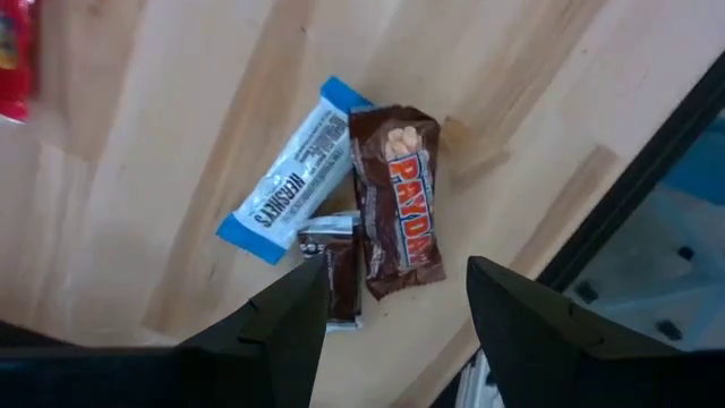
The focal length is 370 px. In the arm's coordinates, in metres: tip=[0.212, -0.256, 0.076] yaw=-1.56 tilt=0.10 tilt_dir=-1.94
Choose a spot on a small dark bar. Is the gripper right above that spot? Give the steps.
Small dark bar: at (340, 272)
Spot straight below the gripper: (377, 202)
Gap right in the picture: about -0.017 m
Gap up in the picture: about -0.041 m
Picture right, in the arm's axes = (cos(yaw), sin(yaw)) = (cos(-1.56), sin(-1.56)) = (0.011, -1.000)
Picture up, in the arm's axes = (-sin(yaw), cos(yaw)) = (1.000, 0.011)
Move = gap right * picture right + gap up * picture up = -0.017 * (0.011, -1.000) + (-0.041) * (1.000, 0.011) = (-0.041, 0.017) m
Goal = tip + move = (0.212, -0.256) + (-0.041, 0.017) = (0.171, -0.239) m
Length of the move = sqrt((-0.041)^2 + 0.017^2) = 0.044 m
Lined up (within 0.02 m)? 0.044 >= 0.02, so no
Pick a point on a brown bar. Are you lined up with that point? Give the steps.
Brown bar: at (399, 193)
Spot straight below the gripper: (377, 202)
Gap right in the picture: about 0.009 m
Gap up in the picture: about 0.005 m
Picture right, in the arm's axes = (cos(yaw), sin(yaw)) = (cos(-1.56), sin(-1.56)) = (0.011, -1.000)
Picture up, in the arm's axes = (-sin(yaw), cos(yaw)) = (1.000, 0.011)
Move = gap right * picture right + gap up * picture up = 0.009 * (0.011, -1.000) + 0.005 * (1.000, 0.011) = (0.005, -0.009) m
Goal = tip + move = (0.212, -0.256) + (0.005, -0.009) = (0.217, -0.265) m
Length of the move = sqrt(0.005^2 + (-0.009)^2) = 0.010 m
Lined up (within 0.02 m)? 0.010 < 0.02, so yes
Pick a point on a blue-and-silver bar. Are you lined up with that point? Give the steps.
Blue-and-silver bar: at (290, 171)
Spot straight below the gripper: (377, 202)
Gap right in the picture: about -0.038 m
Gap up in the picture: about 0.011 m
Picture right, in the arm's axes = (cos(yaw), sin(yaw)) = (cos(-1.56), sin(-1.56)) = (0.011, -1.000)
Picture up, in the arm's axes = (-sin(yaw), cos(yaw)) = (1.000, 0.011)
Move = gap right * picture right + gap up * picture up = -0.038 * (0.011, -1.000) + 0.011 * (1.000, 0.011) = (0.011, 0.038) m
Goal = tip + move = (0.212, -0.256) + (0.011, 0.038) = (0.223, -0.218) m
Length of the move = sqrt(0.011^2 + 0.038^2) = 0.040 m
Lined up (within 0.02 m)? 0.040 >= 0.02, so no
